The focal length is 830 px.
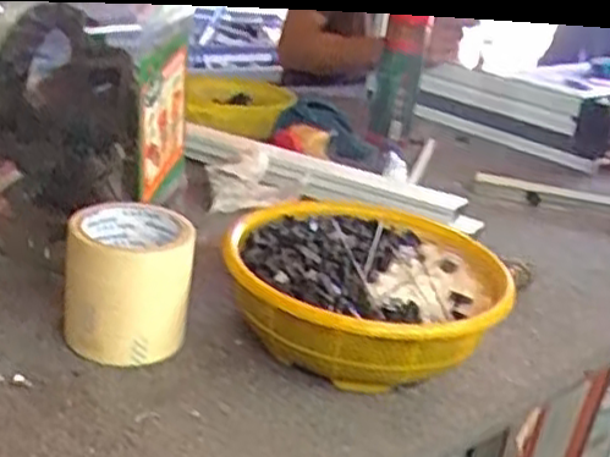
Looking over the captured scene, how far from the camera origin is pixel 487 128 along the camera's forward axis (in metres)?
1.319

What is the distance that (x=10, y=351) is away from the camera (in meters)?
0.609

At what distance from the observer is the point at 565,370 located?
0.705m

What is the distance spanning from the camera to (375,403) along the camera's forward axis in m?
0.620

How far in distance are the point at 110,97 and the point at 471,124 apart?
83.9cm

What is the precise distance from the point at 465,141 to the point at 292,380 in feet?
2.646

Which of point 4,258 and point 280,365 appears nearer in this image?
point 280,365

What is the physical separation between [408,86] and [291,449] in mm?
847

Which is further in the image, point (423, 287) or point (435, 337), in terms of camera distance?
point (423, 287)

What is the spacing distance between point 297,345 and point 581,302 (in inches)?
15.47

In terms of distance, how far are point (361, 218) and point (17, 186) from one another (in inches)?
12.25

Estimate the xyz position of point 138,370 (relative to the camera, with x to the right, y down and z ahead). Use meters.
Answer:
(-0.123, 0.105, 0.613)

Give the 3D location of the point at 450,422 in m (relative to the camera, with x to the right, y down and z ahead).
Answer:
(0.105, 0.141, 0.605)

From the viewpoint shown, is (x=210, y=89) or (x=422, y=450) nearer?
(x=422, y=450)

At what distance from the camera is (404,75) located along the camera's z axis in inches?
51.42

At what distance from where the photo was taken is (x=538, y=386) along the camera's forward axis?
68.7cm

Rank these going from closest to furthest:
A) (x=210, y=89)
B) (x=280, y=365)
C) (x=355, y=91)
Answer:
(x=280, y=365) → (x=210, y=89) → (x=355, y=91)

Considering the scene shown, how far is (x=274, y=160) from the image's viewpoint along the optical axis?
3.278 feet

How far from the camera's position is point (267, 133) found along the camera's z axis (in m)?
1.148

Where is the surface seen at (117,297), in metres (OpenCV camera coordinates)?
(-0.134, 0.049, 0.593)

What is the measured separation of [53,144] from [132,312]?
19.6 centimetres

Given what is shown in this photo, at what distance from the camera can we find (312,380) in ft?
2.093

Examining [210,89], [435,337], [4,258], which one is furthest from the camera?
[210,89]
